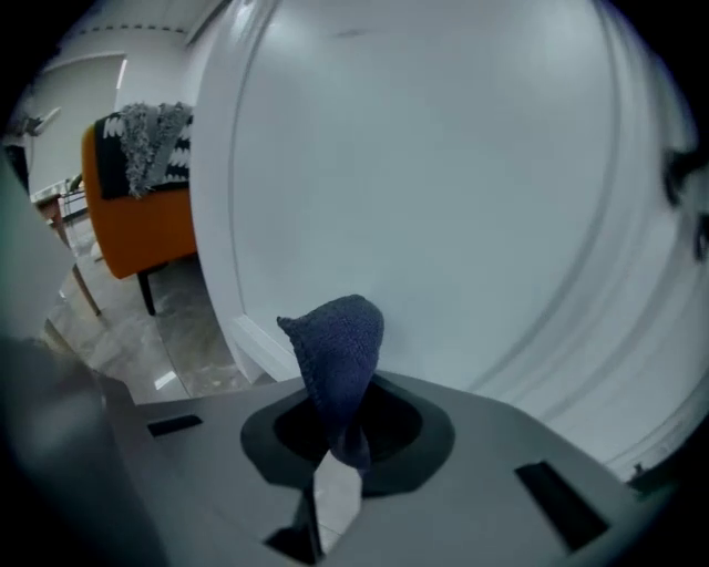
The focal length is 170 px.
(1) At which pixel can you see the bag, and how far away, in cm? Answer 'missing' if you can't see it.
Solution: missing
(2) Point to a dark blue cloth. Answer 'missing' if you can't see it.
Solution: (338, 348)
